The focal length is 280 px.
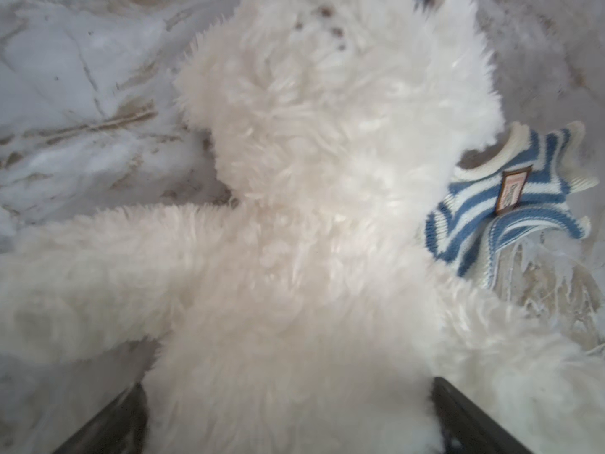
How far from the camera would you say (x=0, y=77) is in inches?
4.93

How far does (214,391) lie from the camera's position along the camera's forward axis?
76mm

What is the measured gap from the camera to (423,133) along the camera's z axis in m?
0.10

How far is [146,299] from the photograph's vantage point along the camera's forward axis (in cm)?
8.8

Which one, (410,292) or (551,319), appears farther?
(551,319)

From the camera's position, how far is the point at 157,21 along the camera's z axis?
6.13 inches

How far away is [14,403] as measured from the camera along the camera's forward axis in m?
0.11

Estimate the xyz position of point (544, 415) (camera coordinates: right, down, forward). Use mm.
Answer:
(70, 51, 84)

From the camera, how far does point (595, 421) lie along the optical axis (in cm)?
8.2

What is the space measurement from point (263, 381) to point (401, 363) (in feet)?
0.13

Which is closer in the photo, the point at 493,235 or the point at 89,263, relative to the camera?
the point at 89,263

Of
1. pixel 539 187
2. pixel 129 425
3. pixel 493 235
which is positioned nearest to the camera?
pixel 129 425

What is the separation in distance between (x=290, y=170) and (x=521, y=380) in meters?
0.09

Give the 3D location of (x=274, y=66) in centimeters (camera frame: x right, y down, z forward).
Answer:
(-0.8, -4.1, 7.9)

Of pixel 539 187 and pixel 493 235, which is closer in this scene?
pixel 493 235

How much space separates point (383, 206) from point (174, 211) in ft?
0.24

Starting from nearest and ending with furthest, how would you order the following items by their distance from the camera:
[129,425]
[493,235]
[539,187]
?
[129,425] < [493,235] < [539,187]

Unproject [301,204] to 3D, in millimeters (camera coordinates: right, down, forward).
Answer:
(-1, -6, 91)

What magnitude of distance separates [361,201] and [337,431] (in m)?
0.06

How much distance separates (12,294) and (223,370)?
0.07 m

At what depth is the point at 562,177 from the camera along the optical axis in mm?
239

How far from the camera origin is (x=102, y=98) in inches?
5.51

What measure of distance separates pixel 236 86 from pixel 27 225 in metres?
0.12
